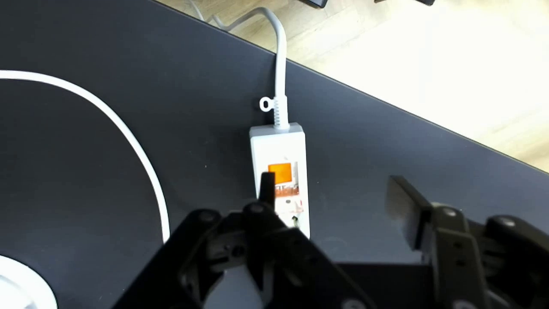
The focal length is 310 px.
Query: What distance separates the orange button at <283, 173> from the camera? (in m) Just the number.
Result: 0.288
Query: How far back from the spot at <47, 87> is the spot at <366, 71> along the optical axis? (in m) Just the number.
Result: 0.811
Query: Looking at this photo, what's the depth of the spot at <190, 272>? (in m) Just the number.
Result: 0.089
